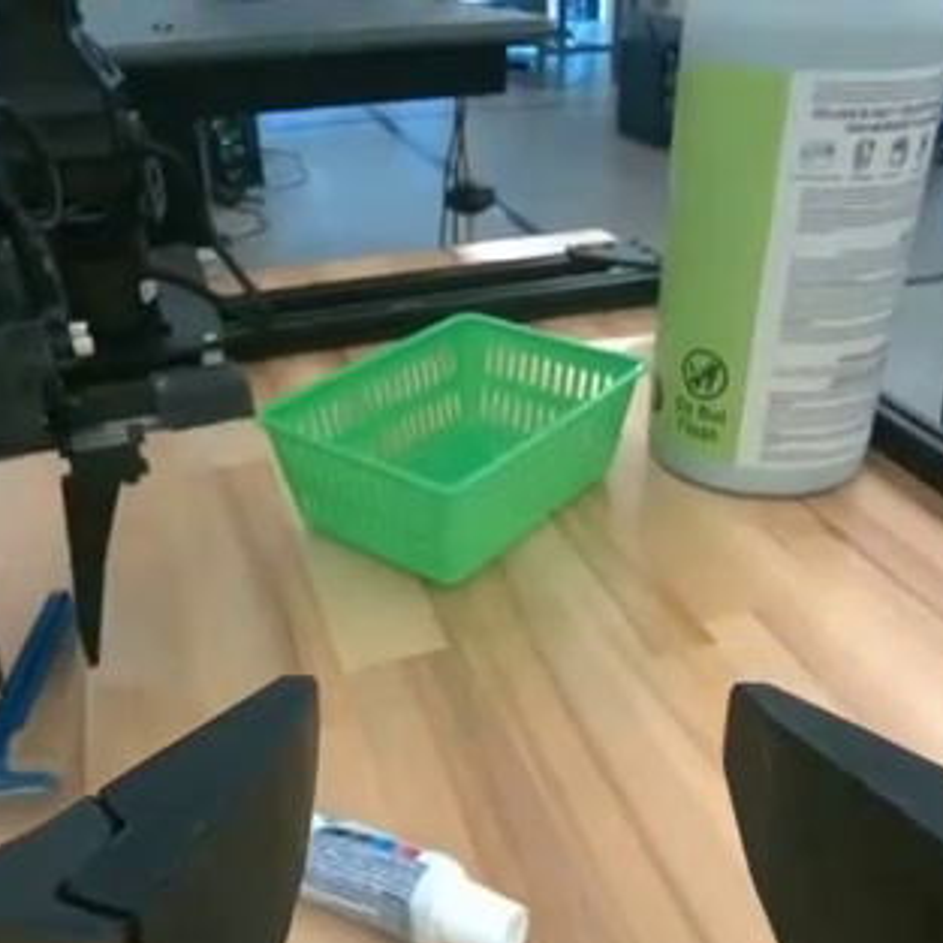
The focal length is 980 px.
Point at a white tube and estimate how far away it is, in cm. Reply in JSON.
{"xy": [387, 884], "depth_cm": 25.8}
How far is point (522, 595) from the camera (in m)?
0.398
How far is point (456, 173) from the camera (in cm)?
121.7
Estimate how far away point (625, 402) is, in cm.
44.3
